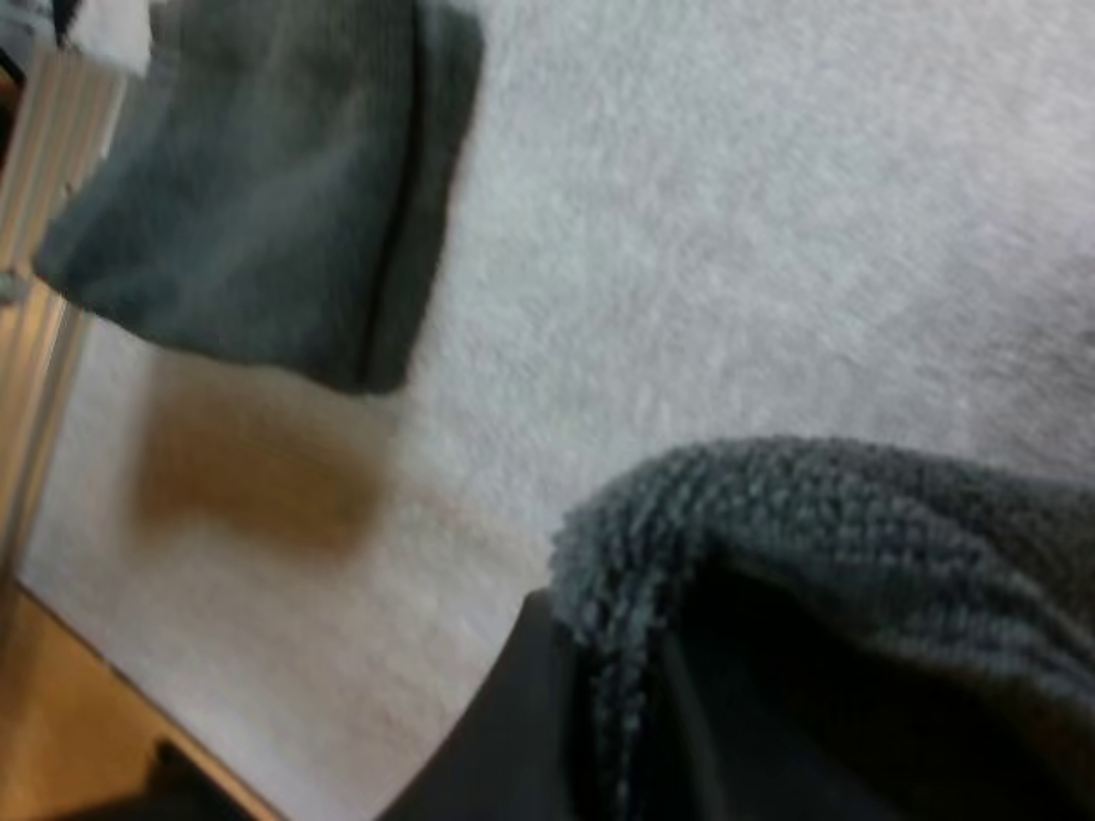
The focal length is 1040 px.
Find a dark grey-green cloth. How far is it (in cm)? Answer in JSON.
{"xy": [260, 218], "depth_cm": 36.9}
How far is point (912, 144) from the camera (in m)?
0.307
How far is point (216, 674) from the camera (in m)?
0.450
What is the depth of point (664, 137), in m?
0.348
